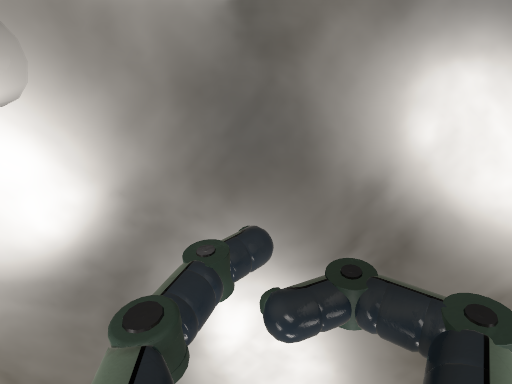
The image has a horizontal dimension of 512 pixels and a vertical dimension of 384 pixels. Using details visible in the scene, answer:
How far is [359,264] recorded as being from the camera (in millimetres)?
70

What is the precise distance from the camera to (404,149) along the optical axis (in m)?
0.122

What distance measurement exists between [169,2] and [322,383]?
0.185 meters

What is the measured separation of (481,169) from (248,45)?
99mm

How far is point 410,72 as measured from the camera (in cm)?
11.1

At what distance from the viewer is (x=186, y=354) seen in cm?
6.3

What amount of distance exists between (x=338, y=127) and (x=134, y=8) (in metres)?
0.077

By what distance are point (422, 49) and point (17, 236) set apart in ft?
0.543

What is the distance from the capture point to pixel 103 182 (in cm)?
12.4

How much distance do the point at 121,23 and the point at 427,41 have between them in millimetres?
98

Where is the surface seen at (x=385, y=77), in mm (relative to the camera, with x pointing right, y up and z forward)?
(44, 39, 111)

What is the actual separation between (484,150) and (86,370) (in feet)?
0.668

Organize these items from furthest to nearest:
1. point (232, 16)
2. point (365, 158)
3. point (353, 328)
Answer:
point (365, 158) → point (232, 16) → point (353, 328)

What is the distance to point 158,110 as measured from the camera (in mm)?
113

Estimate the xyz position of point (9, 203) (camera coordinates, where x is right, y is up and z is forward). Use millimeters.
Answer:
(-94, -4, 126)

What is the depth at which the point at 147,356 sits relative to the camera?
0.052 m

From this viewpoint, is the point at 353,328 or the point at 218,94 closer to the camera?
the point at 353,328

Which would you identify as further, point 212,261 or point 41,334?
point 41,334

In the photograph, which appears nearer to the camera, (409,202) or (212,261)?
(212,261)

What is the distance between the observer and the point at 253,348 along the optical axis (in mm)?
161

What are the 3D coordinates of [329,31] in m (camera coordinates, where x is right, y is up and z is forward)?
(0.023, 0.051, 0.105)

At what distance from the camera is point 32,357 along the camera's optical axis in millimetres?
159

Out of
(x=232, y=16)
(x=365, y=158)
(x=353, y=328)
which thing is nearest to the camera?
(x=353, y=328)
